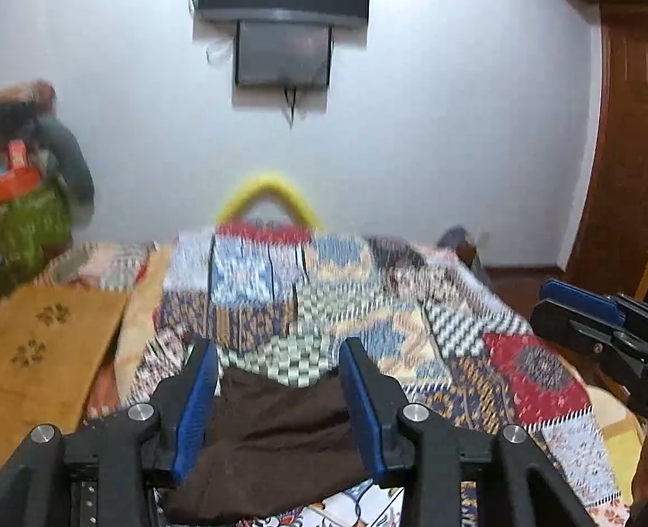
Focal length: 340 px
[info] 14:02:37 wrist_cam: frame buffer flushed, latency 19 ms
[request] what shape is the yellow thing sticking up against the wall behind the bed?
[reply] it's a rounded arch, like an upside-down u.
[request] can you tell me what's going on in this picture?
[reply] black and blue grippers are in front of a bed with a patchwork cover and a dark brown cloth lying on it, in a room with a pale wall and a wooden door.
[request] Please compare the patchwork bedspread at pixel (472, 348) and the spot at pixel (4, 231) and say which is nearer to the camera.
[reply] The patchwork bedspread.
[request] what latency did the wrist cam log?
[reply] 19 ms
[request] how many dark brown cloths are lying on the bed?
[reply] just one
